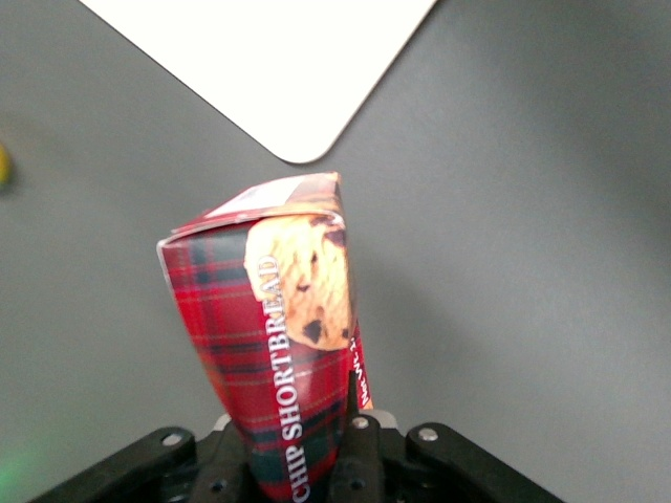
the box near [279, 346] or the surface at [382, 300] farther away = surface at [382, 300]
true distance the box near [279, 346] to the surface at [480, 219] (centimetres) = 28.7
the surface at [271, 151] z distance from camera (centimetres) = 34.1
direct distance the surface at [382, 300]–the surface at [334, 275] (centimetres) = 27.6
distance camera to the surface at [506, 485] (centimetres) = 8.9
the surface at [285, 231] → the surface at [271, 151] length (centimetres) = 28.0
